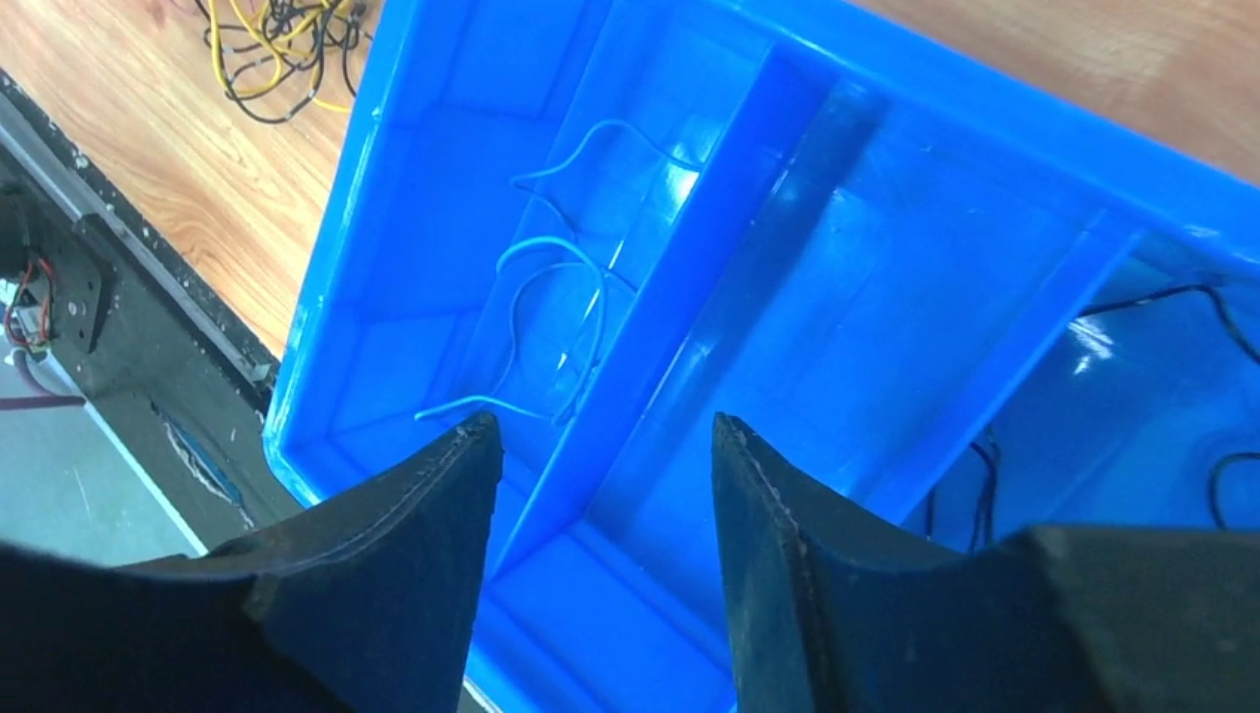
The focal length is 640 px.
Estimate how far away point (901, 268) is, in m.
0.190
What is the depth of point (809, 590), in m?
0.064
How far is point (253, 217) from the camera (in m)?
0.337
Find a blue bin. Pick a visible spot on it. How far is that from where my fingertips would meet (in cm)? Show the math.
Where the fingertips would meet: pixel (598, 430), depth ≈ 14.9 cm
Blue bin: pixel (837, 222), depth ≈ 19.6 cm
Forward = object depth - fingertip depth = 19.6 - 14.9 = 4.7 cm
Right of the fingertips ≈ 7.2 cm
Down from the fingertips ≈ -5.8 cm
Total distance = √(forward² + right² + down²) = √(4.7² + 7.2² + (-5.8)²) = 10.4 cm
